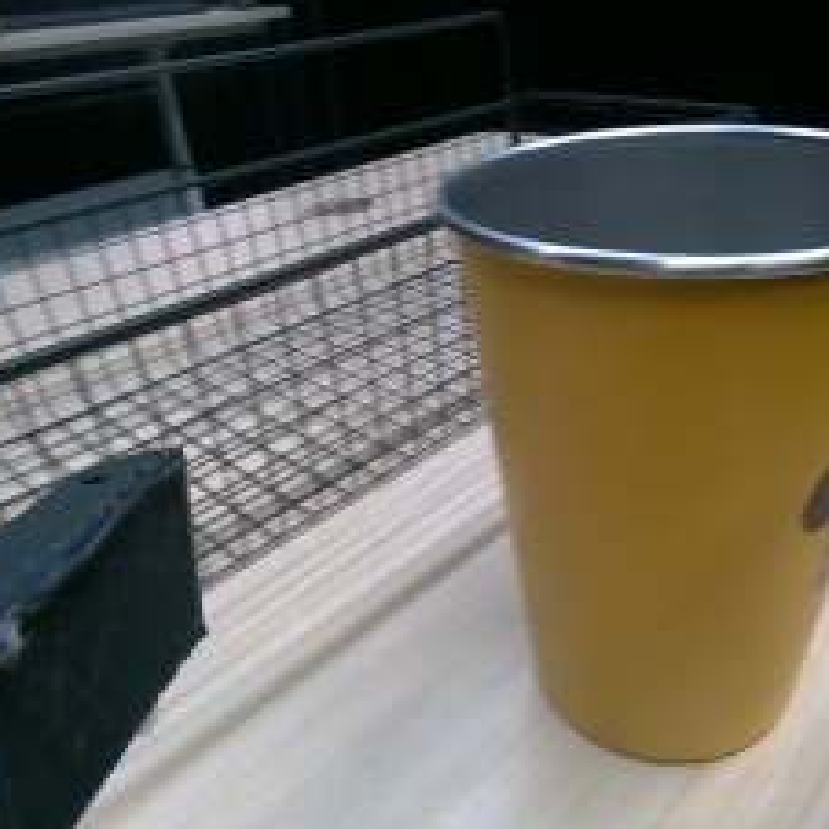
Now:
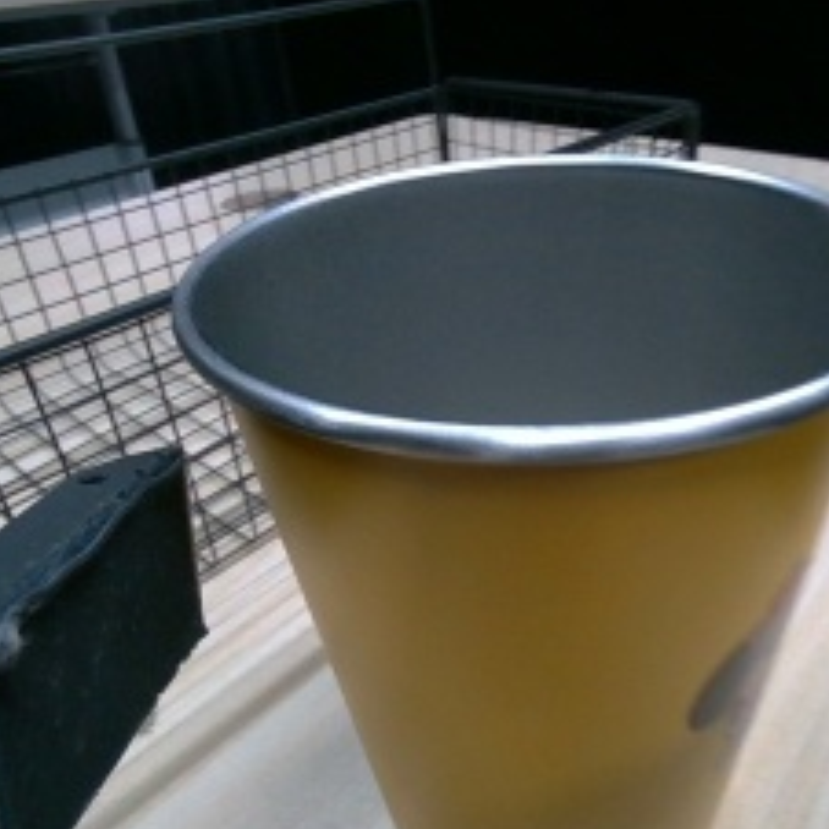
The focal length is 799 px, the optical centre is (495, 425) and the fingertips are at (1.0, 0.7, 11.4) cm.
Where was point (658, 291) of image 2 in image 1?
[741, 230]
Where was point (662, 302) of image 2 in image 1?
[744, 238]
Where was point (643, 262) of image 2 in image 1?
[728, 207]
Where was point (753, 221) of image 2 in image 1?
[823, 168]
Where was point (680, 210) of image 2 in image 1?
[759, 163]
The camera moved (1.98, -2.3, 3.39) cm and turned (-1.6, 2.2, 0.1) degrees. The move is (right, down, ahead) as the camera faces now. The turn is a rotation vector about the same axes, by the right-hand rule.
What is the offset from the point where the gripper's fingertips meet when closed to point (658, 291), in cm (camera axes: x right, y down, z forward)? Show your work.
Same point in image 1: (741, 230)
Lens distortion: small
With the camera's turn undone = (741, 230) rotated by (1.6, -2.2, -0.1) degrees = (709, 208)
Disparity in y = 208 - 291 = -83 px
Pixels from centre = 208 - 425 = -217 px
Depth = (focal length · move down - pixels from centre · move ahead) / disparity = (799 · (-2.3) - (-217) · 3.39) / (-83) = (-1837.7 - (-735.63)) / (-83) = -1102.07 / (-83) = 13.3 cm
Right of the camera = (x - centre x) · depth / focal length = (658 - 495) · 13.3 / 799 = 2.7 cm
Down from the camera = (y - centre y) · depth / focal length = (291 - 425) · 13.3 / 799 = -2.2 cm
Offset = (right, down, depth) - fingertips = (2.7, -2.2, 13.3) - (1.0, 0.7, 11.4) = (1.7, -2.9, 1.9) cm
Between the fingers? no
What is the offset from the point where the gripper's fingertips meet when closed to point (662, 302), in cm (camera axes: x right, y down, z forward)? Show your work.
Same point in image 1: (744, 238)
Lens distortion: small
With the camera's turn undone = (744, 238) rotated by (1.6, -2.2, -0.1) degrees = (712, 216)
Disparity in y = 216 - 302 = -86 px
Pixels from centre = 216 - 425 = -209 px
Depth = (focal length · move down - pixels from centre · move ahead) / disparity = (799 · (-2.3) - (-209) · 3.39) / (-86) = (-1837.7 - (-708.51)) / (-86) = -1129.19 / (-86) = 13.1 cm
Right of the camera = (x - centre x) · depth / focal length = (662 - 495) · 13.1 / 799 = 2.7 cm
Down from the camera = (y - centre y) · depth / focal length = (302 - 425) · 13.1 / 799 = -2.0 cm
Offset = (right, down, depth) - fingertips = (2.7, -2.0, 13.1) - (1.0, 0.7, 11.4) = (1.7, -2.7, 1.7) cm
Between the fingers? no
